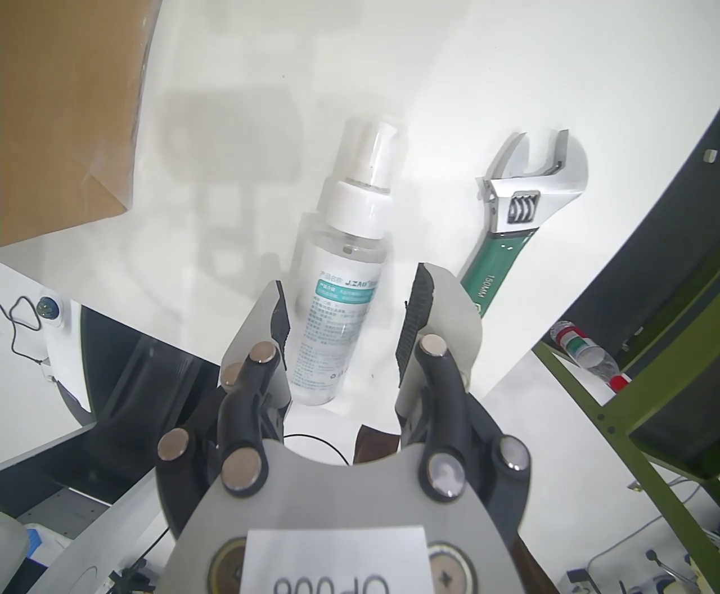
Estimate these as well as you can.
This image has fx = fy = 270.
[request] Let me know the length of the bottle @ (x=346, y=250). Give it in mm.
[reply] 138 mm
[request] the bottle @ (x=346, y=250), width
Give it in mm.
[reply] 36 mm
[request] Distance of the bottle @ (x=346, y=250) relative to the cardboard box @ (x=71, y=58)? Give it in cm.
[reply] 12.6 cm
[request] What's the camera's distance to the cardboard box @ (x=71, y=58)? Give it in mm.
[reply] 87 mm
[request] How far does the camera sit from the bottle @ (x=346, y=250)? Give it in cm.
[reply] 11.8 cm
